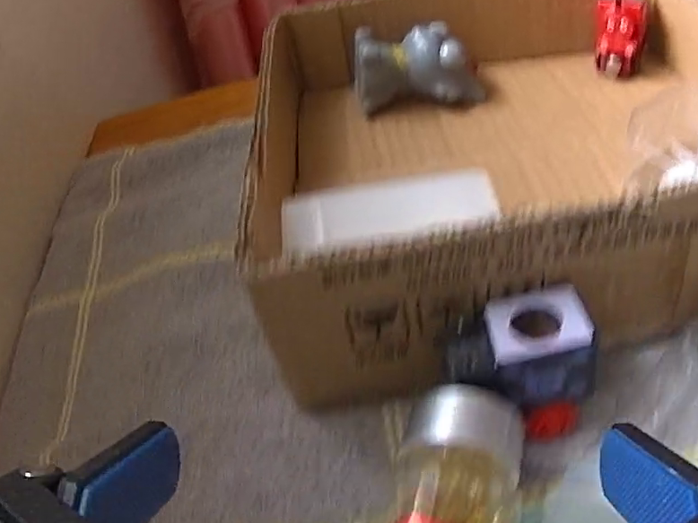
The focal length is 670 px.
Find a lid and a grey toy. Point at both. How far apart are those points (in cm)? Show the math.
Lid: pixel (449, 415), depth ~ 20.5 cm
Grey toy: pixel (430, 64), depth ~ 37.3 cm
Offset in the image plane ~ 16.4 cm
Depth offset = 37.3 - 20.5 = 16.8 cm
Total distance = sqrt(offset in the image plane**2 + depth offset**2) = sqrt(16.4**2 + 16.8**2) = 23.5 cm
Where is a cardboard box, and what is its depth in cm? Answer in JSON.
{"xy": [354, 322], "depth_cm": 22.7}
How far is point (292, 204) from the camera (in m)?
0.26
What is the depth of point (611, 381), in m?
0.25
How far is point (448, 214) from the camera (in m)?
0.25
